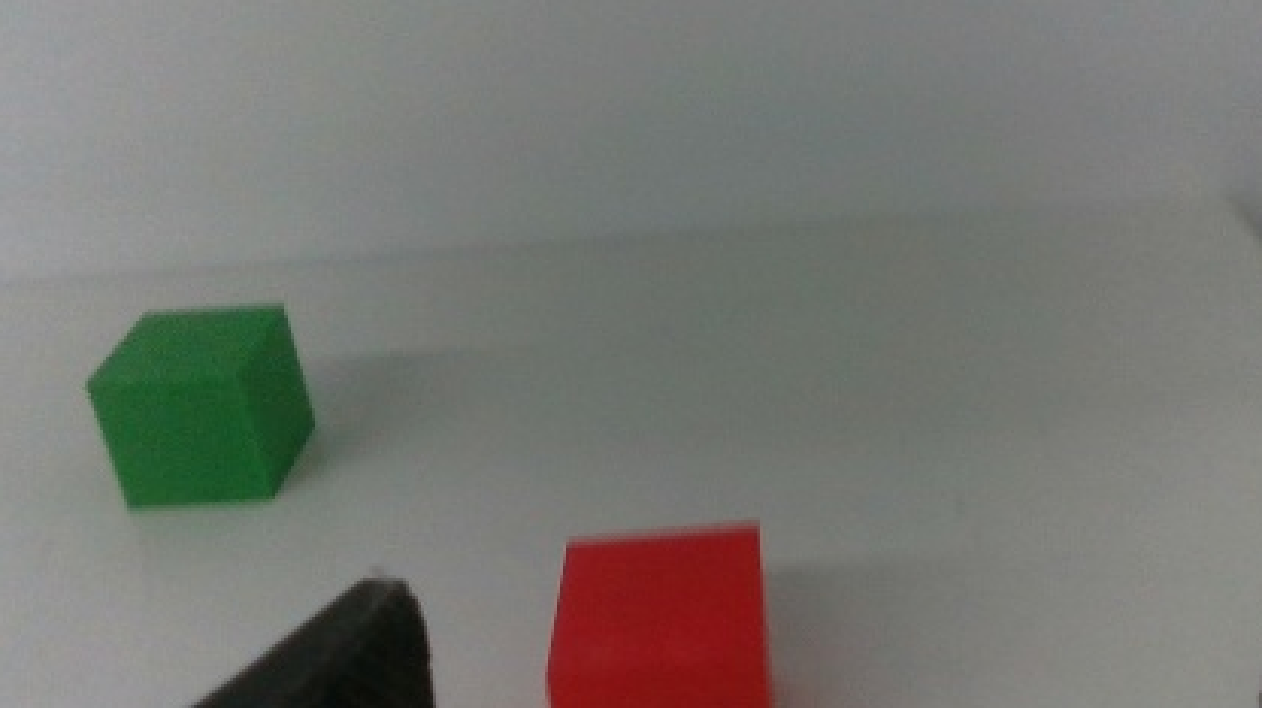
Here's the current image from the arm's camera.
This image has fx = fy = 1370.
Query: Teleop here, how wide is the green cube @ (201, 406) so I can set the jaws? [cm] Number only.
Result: 7.0
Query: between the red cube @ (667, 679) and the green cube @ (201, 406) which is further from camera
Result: green cube
